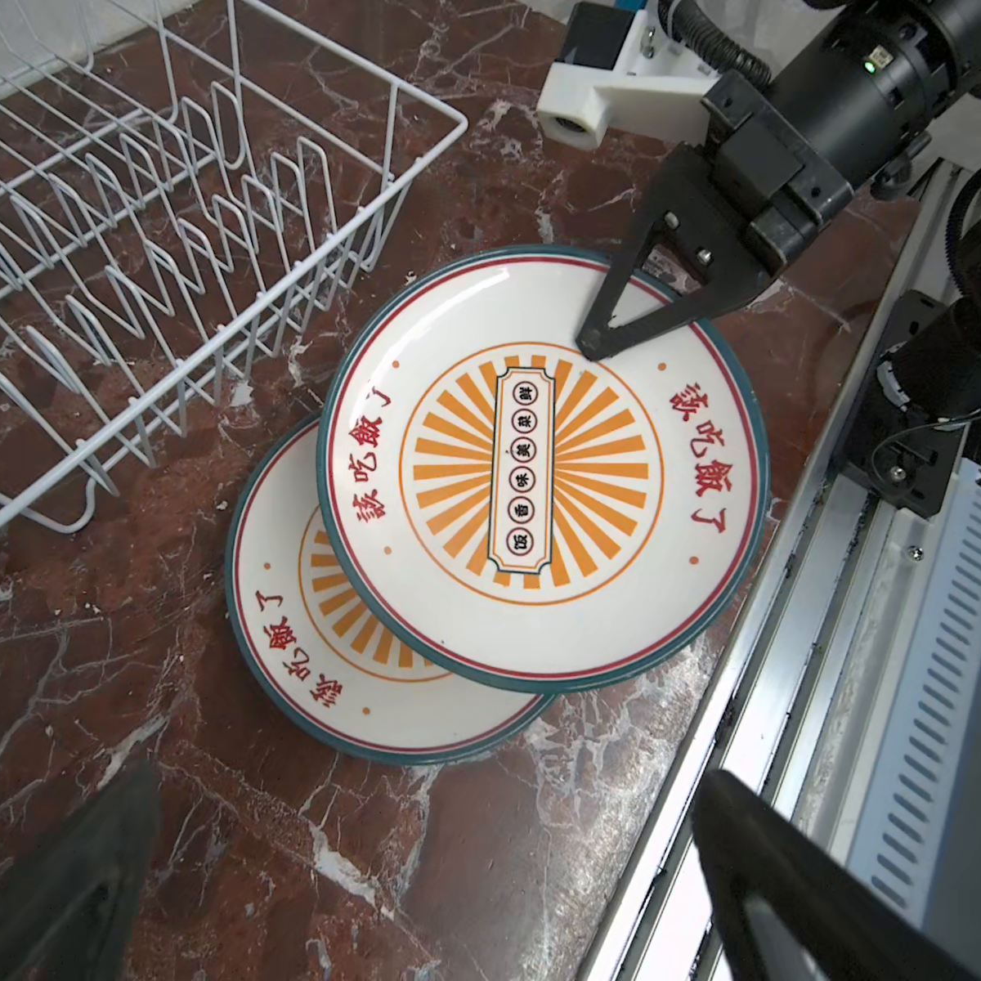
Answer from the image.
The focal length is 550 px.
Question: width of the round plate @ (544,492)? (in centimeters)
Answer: 19.8 centimeters

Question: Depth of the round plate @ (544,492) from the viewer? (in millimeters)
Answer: 263 millimeters

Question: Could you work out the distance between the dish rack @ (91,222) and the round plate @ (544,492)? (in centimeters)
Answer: 38.0 centimeters

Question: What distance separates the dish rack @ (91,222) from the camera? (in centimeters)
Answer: 40.4 centimeters

